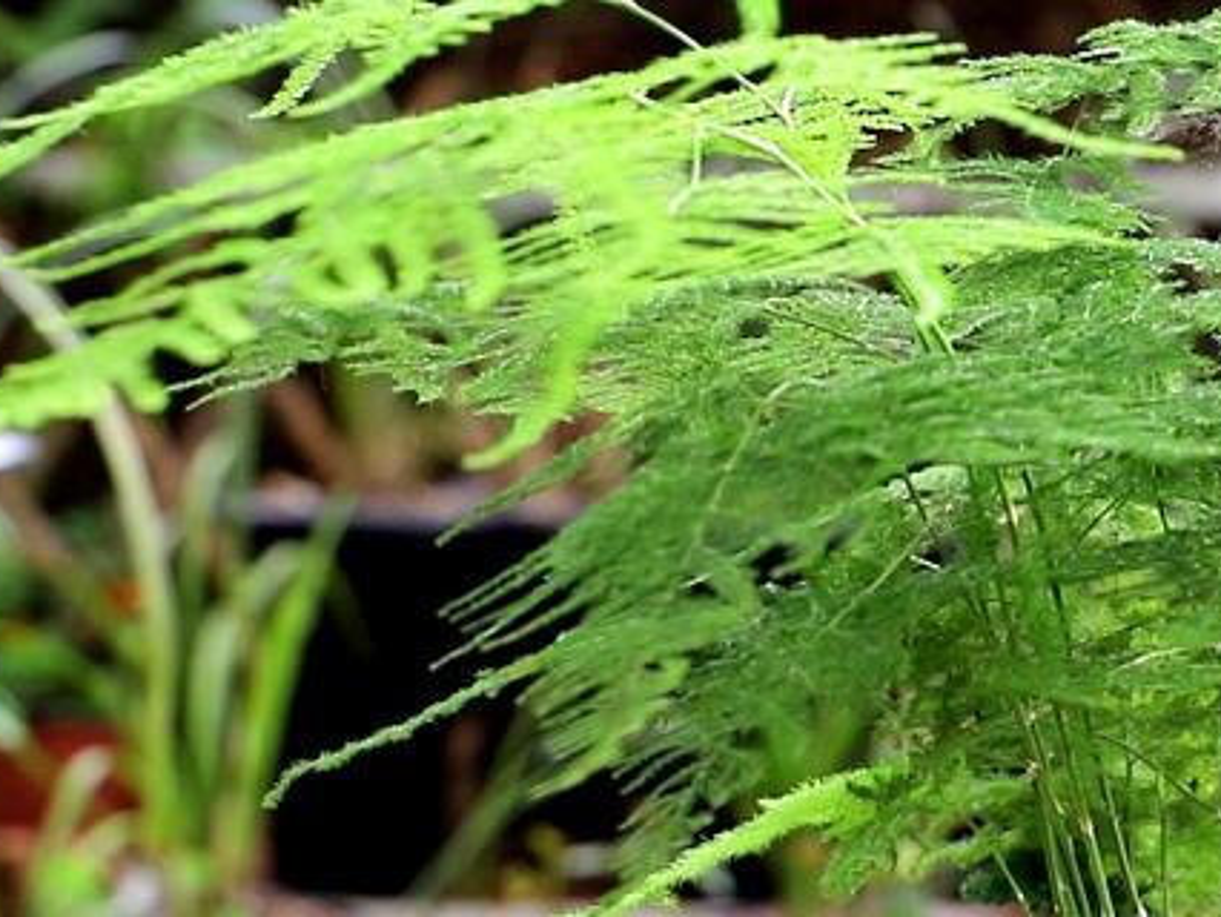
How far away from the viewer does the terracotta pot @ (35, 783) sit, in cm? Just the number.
218.7

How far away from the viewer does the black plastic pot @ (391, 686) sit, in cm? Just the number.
223.6

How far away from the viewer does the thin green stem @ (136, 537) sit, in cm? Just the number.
179.4

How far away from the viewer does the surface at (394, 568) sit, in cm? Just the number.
223.3

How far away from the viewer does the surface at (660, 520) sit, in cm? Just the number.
103.3

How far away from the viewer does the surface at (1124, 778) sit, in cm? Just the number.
113.7

